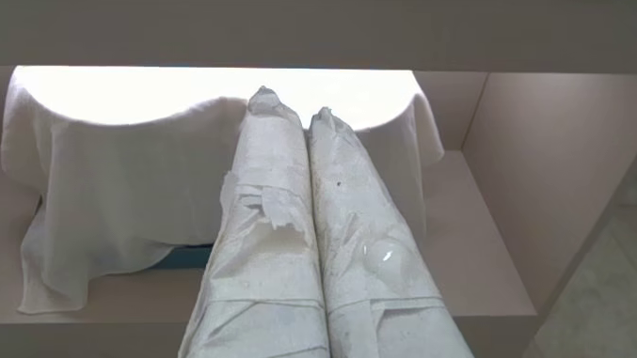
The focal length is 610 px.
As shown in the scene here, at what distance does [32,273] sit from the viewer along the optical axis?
30.83 inches

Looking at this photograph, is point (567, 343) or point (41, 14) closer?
point (41, 14)

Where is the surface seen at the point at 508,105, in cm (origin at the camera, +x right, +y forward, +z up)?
(27.9, 94.1, 11.0)

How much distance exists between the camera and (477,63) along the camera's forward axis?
1.839 feet

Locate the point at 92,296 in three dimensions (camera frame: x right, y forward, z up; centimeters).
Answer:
(-30.1, 78.9, -15.7)

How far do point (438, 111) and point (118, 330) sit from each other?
625 mm

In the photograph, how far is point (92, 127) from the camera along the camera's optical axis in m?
0.680

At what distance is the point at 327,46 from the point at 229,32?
0.282 feet

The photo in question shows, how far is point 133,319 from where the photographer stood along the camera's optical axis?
0.777 meters

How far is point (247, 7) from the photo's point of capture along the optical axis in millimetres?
487

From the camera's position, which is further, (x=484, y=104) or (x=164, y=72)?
(x=484, y=104)

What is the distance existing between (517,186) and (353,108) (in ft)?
1.038

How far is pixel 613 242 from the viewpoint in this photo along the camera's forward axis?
154.3cm

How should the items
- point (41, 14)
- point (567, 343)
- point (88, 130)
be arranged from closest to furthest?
point (41, 14) < point (88, 130) < point (567, 343)

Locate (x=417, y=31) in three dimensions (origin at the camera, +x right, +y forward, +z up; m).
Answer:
(0.082, 0.527, 0.126)

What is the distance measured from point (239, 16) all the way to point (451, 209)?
595mm

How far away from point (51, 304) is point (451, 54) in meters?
0.583

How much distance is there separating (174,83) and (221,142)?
0.310ft

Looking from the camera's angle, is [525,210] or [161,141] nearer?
[161,141]

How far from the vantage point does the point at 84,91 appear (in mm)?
708

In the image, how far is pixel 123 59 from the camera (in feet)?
1.655

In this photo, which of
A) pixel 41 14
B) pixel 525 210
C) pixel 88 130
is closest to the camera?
pixel 41 14

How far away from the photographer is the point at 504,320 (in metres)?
0.873
